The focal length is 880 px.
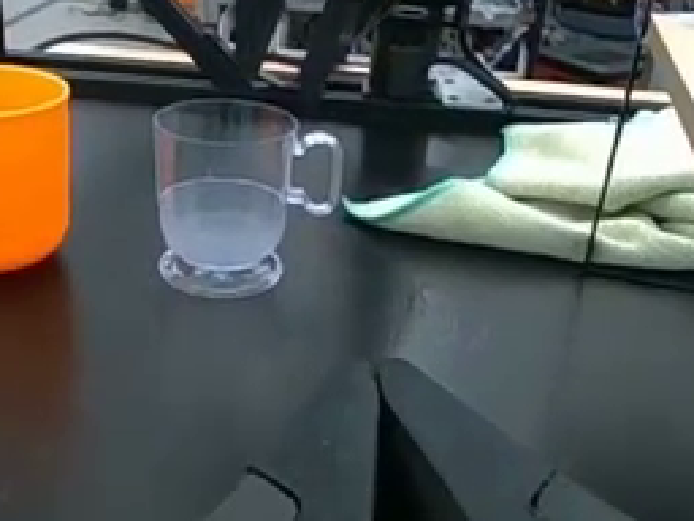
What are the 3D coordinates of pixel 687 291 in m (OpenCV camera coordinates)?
(0.190, 0.017, 0.505)

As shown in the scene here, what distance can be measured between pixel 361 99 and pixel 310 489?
67.8cm

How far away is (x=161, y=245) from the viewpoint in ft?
1.615

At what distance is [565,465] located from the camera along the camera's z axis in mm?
355

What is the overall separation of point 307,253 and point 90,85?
337mm

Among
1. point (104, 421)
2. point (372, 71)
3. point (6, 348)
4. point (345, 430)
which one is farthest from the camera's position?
point (372, 71)

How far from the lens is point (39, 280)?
0.440m

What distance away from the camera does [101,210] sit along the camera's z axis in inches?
20.66

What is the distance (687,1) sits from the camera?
2342mm

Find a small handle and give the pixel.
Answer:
(315, 169)

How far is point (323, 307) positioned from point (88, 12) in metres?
3.834

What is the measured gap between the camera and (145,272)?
18.12 inches

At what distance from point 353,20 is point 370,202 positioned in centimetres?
19.6

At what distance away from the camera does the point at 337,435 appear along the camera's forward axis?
82 mm

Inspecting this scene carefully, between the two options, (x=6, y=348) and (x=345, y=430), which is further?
(x=6, y=348)

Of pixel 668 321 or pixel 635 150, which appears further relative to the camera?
pixel 635 150

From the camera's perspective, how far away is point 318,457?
0.077 meters

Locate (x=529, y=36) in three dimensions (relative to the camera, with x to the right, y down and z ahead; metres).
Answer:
(0.507, -0.628, 2.485)
